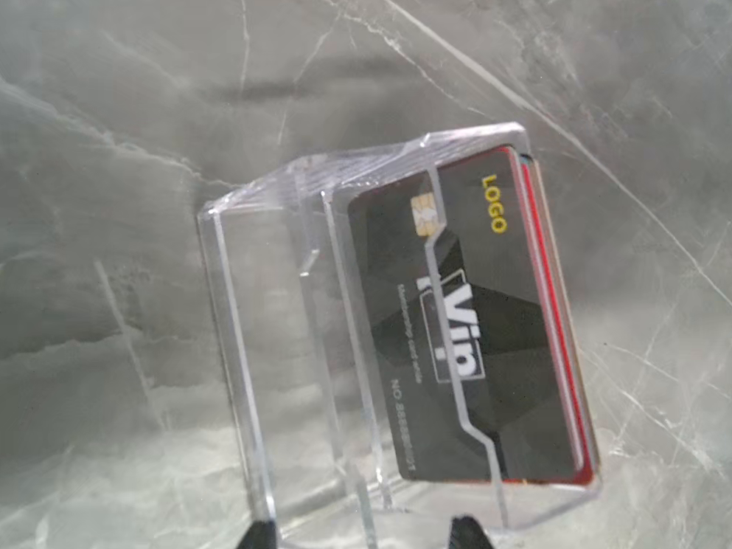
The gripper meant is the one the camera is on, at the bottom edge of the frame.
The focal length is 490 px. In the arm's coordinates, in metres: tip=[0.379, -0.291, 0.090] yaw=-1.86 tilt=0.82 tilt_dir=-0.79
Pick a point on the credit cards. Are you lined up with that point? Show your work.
Credit cards: pixel (470, 338)
Where the gripper would land if lowered straight down: (258, 481)
Error right in the picture ≈ 0.048 m
Error up in the picture ≈ 0.040 m
Picture right, in the arm's axes = (cos(yaw), sin(yaw)) = (cos(-1.86), sin(-1.86)) = (-0.285, -0.958)
Picture up, in the arm's axes = (-sin(yaw), cos(yaw)) = (0.958, -0.285)
Move = error right * picture right + error up * picture up = 0.048 * (-0.285, -0.958) + 0.040 * (0.958, -0.285) = (0.025, -0.057) m
New position = tip + move = (0.379, -0.291) + (0.025, -0.057) = (0.404, -0.348) m
Distance to move = sqrt(0.025^2 + (-0.057)^2) = 0.062 m
Lined up (within 0.02 m)? 0.062 >= 0.02, so no
